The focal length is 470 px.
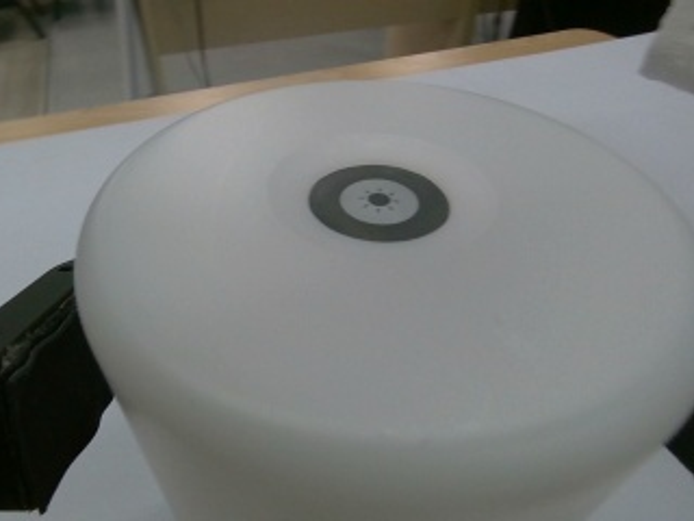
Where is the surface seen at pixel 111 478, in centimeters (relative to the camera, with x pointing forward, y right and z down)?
(15.4, -8.1, 7.5)

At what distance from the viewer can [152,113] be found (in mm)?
382

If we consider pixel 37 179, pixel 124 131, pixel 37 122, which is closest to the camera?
pixel 37 179

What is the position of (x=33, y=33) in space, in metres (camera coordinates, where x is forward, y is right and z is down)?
(2.629, -1.871, -1.357)

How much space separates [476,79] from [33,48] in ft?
9.616

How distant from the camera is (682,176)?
30.6 centimetres

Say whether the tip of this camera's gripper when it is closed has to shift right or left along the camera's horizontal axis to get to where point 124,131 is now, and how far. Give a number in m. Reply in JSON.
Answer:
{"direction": "left", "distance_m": 0.160}

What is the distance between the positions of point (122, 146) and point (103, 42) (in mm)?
2788

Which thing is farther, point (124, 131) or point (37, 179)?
point (124, 131)

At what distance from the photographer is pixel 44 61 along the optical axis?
7.560 feet

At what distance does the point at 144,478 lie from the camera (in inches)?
6.19

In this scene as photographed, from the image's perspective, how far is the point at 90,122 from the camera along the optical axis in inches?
14.50

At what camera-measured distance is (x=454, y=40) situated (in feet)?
6.330

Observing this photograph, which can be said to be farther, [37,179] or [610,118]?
[610,118]

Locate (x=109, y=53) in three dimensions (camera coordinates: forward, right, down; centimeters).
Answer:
(240.1, -127.2, -111.1)

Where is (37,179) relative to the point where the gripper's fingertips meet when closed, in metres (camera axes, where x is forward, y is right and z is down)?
(0.165, -0.193, -0.053)

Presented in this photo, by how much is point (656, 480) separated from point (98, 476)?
186 mm

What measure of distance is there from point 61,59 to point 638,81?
2733mm

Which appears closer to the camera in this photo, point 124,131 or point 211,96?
point 124,131

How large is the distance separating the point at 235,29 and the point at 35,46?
1767mm

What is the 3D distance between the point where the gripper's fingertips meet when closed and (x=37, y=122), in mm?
383

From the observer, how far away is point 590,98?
0.388 meters

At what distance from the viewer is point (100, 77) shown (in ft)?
7.082

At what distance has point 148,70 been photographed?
4.968 ft

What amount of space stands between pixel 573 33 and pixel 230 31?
1190 mm

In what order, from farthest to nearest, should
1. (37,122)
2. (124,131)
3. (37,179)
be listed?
(37,122)
(124,131)
(37,179)
